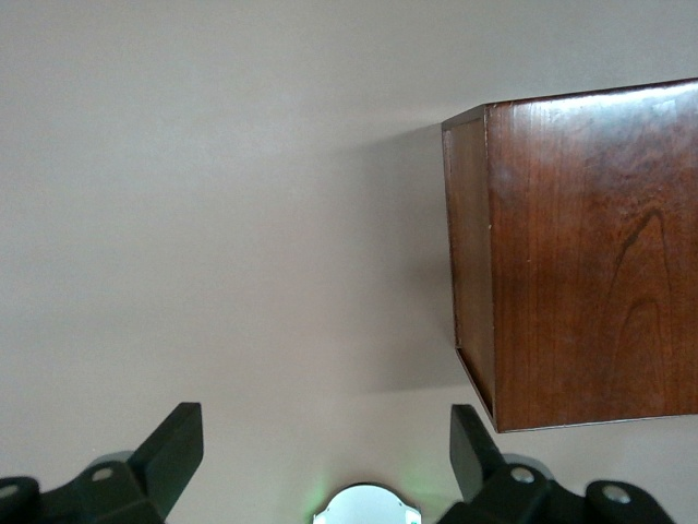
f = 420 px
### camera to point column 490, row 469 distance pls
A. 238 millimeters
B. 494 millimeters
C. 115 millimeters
C

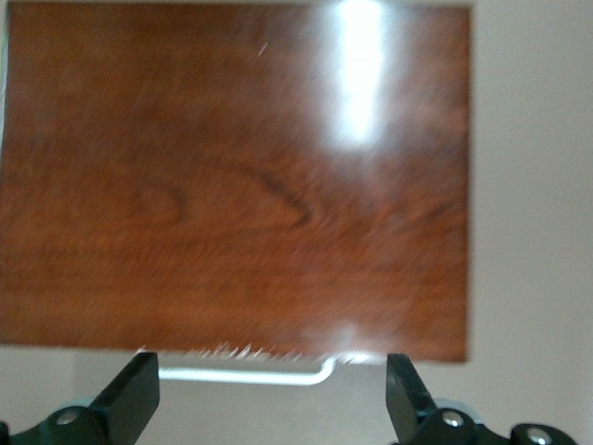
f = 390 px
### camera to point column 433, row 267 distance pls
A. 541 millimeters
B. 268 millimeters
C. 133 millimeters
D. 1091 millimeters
B

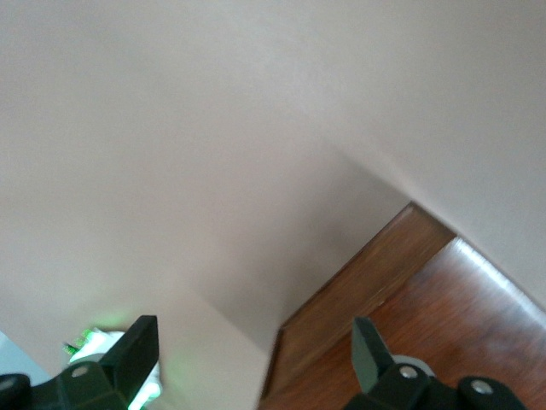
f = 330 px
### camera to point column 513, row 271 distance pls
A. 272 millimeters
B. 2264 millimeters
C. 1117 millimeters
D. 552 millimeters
D

